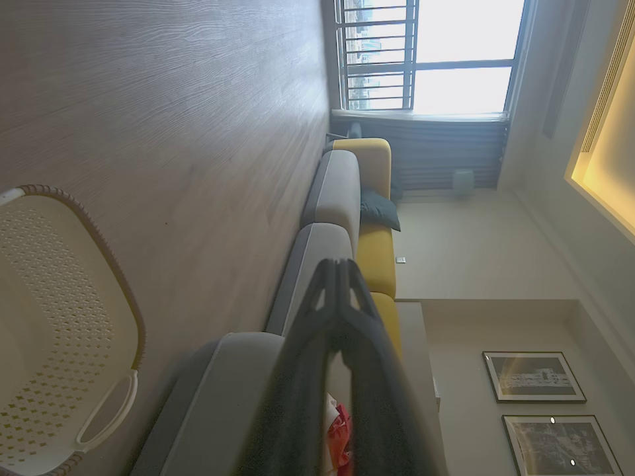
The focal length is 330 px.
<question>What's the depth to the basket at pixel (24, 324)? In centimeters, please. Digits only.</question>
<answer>47.1</answer>
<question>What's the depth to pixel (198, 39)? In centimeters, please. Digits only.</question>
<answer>92.8</answer>
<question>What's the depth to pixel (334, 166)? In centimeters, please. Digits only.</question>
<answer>258.5</answer>
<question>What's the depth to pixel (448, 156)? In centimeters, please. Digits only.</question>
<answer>379.4</answer>
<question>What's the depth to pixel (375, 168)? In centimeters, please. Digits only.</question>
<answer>302.2</answer>
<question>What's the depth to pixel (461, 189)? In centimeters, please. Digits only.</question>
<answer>385.6</answer>
